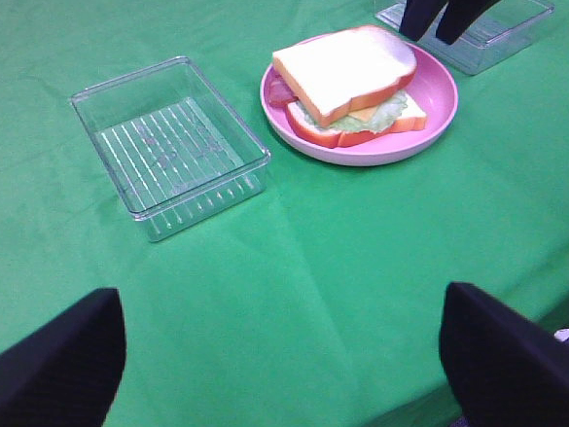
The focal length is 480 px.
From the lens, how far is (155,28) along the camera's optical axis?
0.655m

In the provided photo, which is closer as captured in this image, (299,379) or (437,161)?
(299,379)

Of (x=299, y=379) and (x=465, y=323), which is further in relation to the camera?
(x=299, y=379)

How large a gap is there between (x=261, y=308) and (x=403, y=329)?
0.113 m

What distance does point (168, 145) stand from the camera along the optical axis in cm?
51.0

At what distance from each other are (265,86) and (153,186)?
0.165 m

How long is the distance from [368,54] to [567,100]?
0.769 ft

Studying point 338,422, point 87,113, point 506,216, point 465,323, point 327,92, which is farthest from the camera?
point 87,113

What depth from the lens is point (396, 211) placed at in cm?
45.0

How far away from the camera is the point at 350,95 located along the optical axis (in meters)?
0.471

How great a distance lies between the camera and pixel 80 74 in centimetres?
59.3

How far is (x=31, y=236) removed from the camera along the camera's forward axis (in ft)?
1.447

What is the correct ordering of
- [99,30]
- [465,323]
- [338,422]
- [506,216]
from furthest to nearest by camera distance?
[99,30], [506,216], [338,422], [465,323]

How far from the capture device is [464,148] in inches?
19.68

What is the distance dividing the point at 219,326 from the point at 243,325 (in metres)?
0.019

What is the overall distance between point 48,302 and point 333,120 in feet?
0.998

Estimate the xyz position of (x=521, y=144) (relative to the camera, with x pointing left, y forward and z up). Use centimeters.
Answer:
(-24.6, 50.1, 7.2)

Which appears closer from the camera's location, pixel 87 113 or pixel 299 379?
pixel 299 379

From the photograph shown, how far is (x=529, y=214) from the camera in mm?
446

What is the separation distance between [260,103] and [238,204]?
0.495 feet

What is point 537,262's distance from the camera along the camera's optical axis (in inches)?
16.43

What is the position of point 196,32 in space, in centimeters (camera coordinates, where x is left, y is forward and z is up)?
(12.0, 64.8, 24.7)

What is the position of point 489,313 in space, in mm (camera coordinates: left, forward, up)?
(-42, 101, -20)
